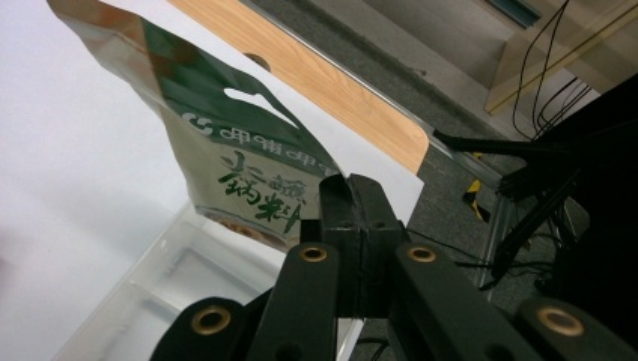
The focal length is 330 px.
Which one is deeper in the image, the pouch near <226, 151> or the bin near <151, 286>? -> bin
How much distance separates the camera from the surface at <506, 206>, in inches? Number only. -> 48.9
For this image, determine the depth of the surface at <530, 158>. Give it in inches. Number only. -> 43.4
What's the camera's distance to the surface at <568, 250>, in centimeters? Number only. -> 116.9
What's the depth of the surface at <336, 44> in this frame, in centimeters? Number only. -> 130.7
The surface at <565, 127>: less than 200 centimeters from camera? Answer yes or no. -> yes
